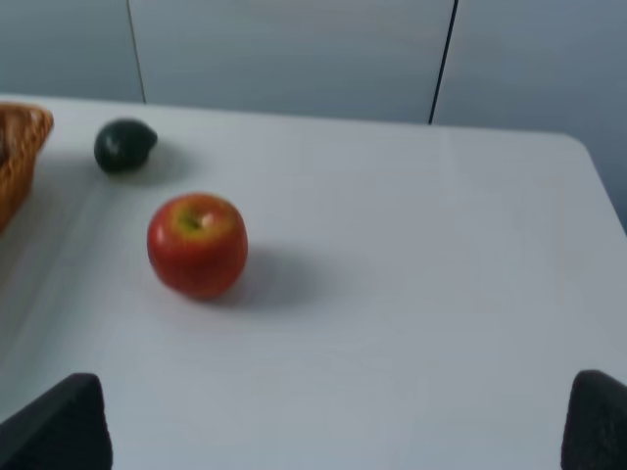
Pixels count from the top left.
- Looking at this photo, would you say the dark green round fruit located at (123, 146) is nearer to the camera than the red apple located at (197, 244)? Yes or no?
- No
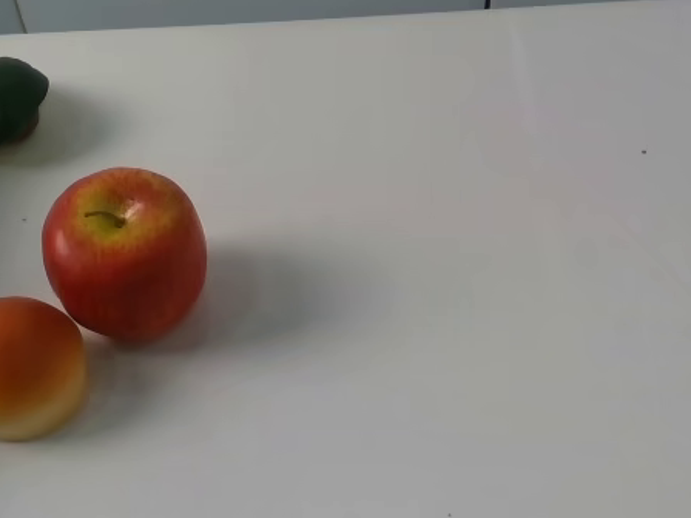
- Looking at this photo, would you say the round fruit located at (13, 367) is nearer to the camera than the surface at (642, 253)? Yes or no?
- Yes
